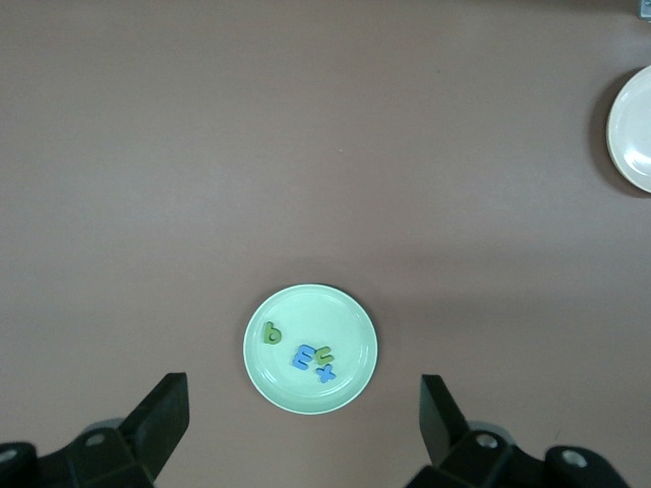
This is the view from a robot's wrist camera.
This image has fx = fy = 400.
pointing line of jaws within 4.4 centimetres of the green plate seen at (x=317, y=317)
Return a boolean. false
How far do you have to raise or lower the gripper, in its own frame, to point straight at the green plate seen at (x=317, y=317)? down: 0.083 metres
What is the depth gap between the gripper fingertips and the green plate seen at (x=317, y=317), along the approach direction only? about 0.437 metres
